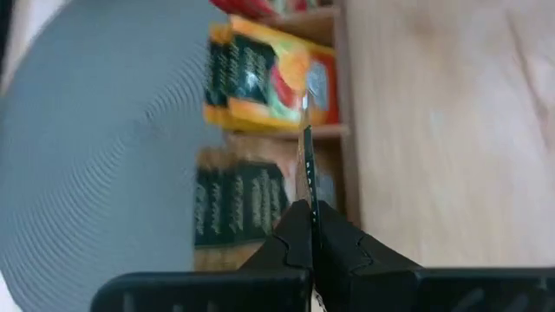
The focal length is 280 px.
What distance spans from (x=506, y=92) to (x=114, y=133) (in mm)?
316

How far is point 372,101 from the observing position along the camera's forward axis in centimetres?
20.4

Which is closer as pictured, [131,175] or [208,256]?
[208,256]

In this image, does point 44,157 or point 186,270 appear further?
point 44,157

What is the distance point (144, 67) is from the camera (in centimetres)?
27.2

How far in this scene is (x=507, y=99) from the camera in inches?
7.11

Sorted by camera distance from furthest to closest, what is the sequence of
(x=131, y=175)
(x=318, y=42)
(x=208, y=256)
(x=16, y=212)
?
1. (x=16, y=212)
2. (x=131, y=175)
3. (x=318, y=42)
4. (x=208, y=256)

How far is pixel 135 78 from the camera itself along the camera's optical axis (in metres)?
0.272

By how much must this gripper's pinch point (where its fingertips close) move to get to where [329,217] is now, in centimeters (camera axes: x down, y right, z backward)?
(-0.1, 0.5, 2.2)

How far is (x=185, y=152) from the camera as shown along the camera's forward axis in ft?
0.783

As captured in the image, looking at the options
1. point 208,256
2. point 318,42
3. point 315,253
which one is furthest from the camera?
point 318,42

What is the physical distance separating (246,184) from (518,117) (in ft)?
0.579

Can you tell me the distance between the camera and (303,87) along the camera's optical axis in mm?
173

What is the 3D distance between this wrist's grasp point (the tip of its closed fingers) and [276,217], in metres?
0.037

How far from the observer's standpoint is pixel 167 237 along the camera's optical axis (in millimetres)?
226

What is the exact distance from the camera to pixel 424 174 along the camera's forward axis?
0.607 feet

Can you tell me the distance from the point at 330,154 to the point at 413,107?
0.078 m

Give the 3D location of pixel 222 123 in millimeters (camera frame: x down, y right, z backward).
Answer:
(-20, -32, -156)

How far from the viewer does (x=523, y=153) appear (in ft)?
0.565

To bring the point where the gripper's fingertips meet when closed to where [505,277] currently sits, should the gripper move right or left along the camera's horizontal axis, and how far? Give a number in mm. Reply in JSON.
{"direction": "right", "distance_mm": 18}

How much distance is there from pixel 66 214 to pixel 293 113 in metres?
0.240

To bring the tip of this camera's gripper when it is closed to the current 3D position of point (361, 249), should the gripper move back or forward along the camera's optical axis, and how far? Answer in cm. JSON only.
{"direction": "back", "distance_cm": 4.4}

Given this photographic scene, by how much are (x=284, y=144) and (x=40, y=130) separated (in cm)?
28.7

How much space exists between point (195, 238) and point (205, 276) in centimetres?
10.6

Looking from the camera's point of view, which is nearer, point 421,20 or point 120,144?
point 421,20

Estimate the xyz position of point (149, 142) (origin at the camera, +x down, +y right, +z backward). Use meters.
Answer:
(-0.015, -0.117, -0.251)

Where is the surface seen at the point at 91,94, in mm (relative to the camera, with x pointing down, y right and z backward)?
(-65, -192, -283)
